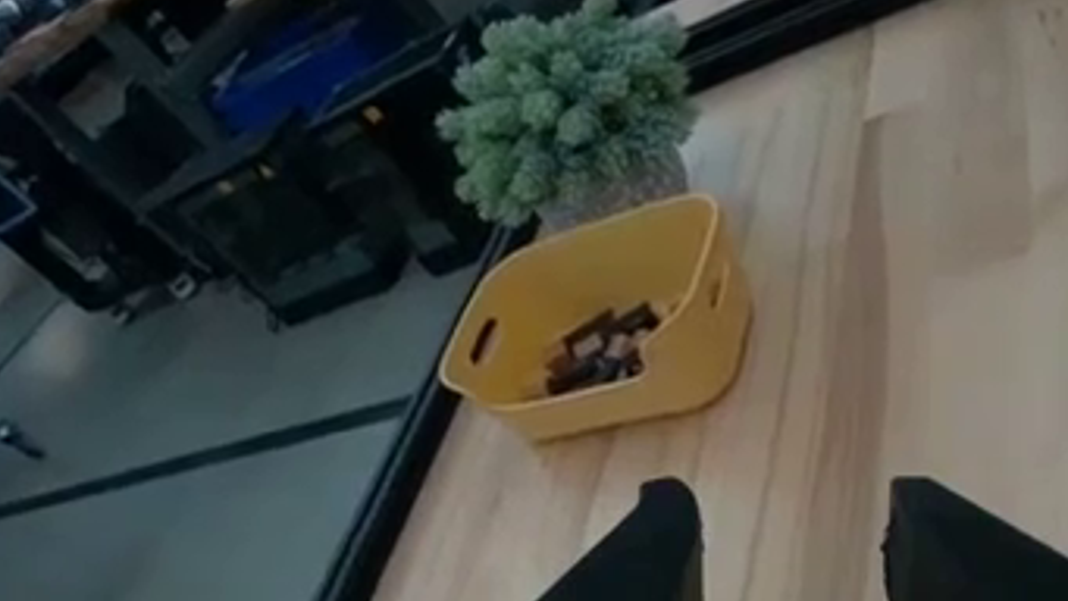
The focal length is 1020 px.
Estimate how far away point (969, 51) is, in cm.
57.8
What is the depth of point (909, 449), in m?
0.399
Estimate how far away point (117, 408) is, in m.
3.404
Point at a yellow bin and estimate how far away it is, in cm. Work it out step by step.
Pixel: (653, 255)
Endpoints: (443, 381), (747, 282)
Size in the image = sqrt((747 - 443)**2 + (381 - 282)**2) = 320 px
True size ~ 16.3 cm
Distance = focal length * true size / size in the image = 1020 * 16.3 / 320 = 52.0 cm
